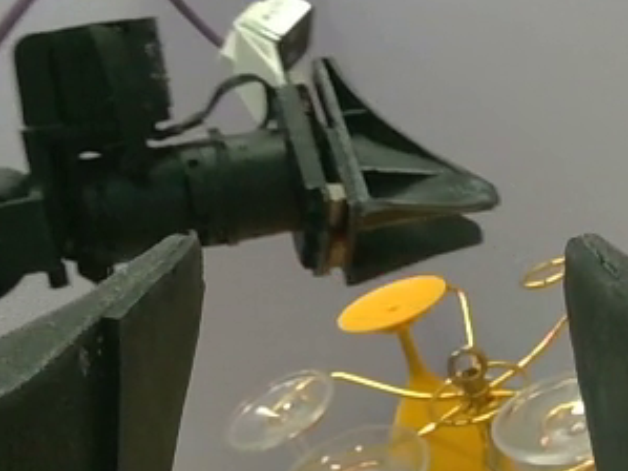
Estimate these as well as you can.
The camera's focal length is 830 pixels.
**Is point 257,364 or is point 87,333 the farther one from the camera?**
point 257,364

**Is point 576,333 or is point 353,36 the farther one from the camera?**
point 353,36

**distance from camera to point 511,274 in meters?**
approx. 1.007m

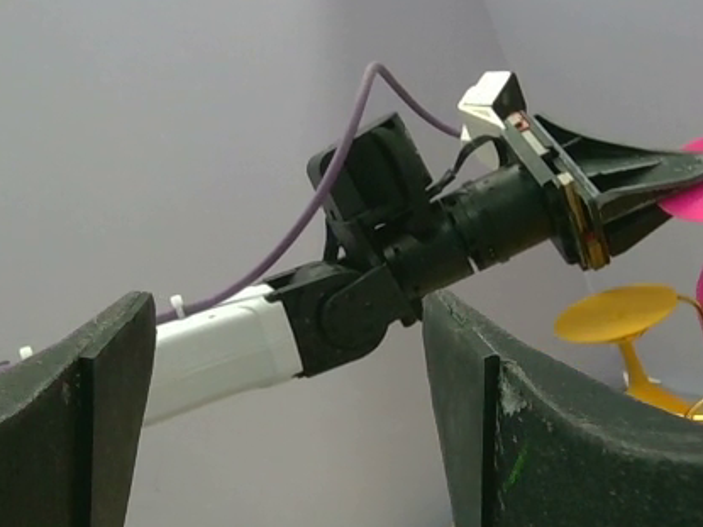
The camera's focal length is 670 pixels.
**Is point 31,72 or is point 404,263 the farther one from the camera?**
point 31,72

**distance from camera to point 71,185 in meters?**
approx. 0.708m

